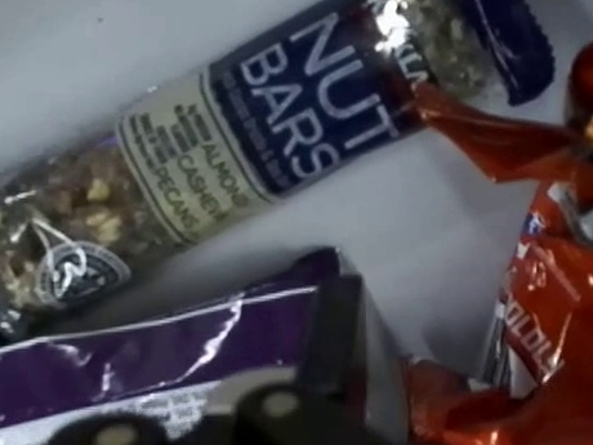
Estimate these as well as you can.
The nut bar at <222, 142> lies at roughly 8.3 in from the camera.
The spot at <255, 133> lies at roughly 8.2 in from the camera.
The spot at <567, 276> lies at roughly 7.7 in from the camera.
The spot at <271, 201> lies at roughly 8.6 in from the camera.
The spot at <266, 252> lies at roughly 9.3 in from the camera.
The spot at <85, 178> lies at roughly 8.6 in from the camera.
